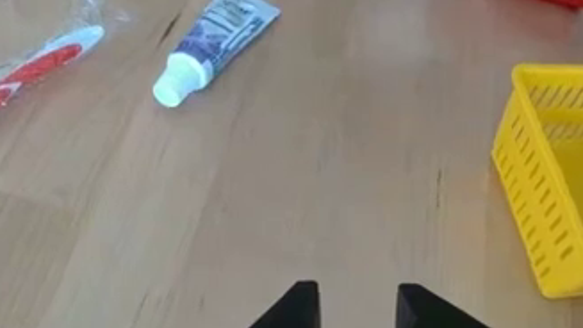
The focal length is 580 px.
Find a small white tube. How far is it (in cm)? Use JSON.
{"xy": [238, 15], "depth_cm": 32.6}
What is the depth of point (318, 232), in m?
0.280
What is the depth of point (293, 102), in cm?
31.6
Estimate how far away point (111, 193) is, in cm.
26.8
